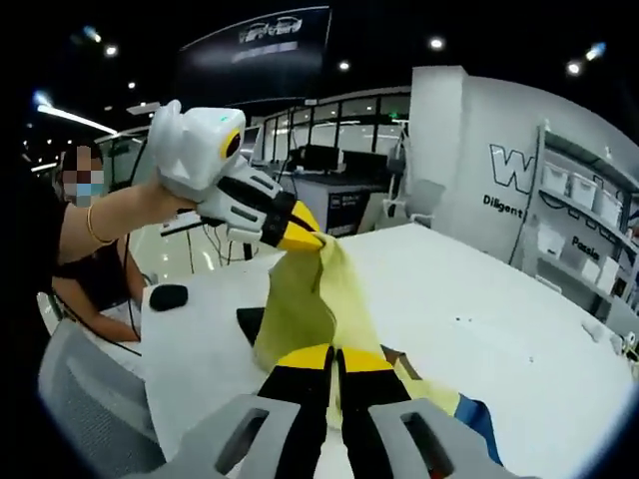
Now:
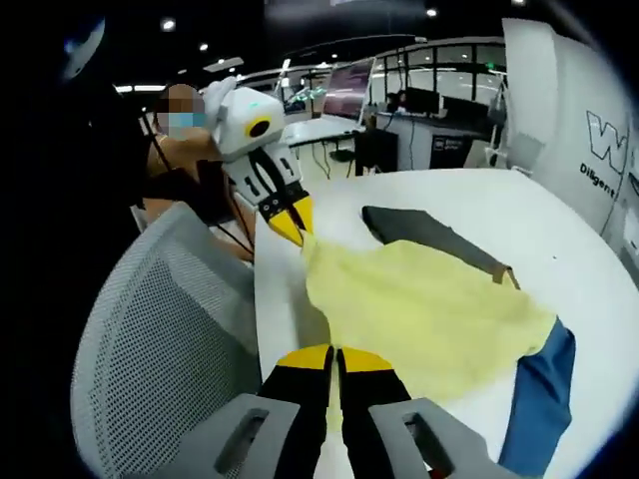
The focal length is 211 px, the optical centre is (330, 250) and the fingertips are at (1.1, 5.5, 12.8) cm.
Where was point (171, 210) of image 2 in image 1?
[60, 330]
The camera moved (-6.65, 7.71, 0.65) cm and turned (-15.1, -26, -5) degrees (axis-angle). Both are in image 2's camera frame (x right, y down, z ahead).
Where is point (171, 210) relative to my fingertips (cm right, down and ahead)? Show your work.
Match in image 1: (60, 330)
Lens distortion: too large to triangulate
Estimated depth ≈ 20.2 cm
Right of the camera ≈ -19.6 cm
Down from the camera ≈ -4.9 cm
Offset = (right, down, depth) - fingertips = (-19.6, -4.9, 20.2) - (1.1, 5.5, 12.8) = (-20.7, -10.4, 7.4) cm
If I closed now, would that point be between the fingertips? no
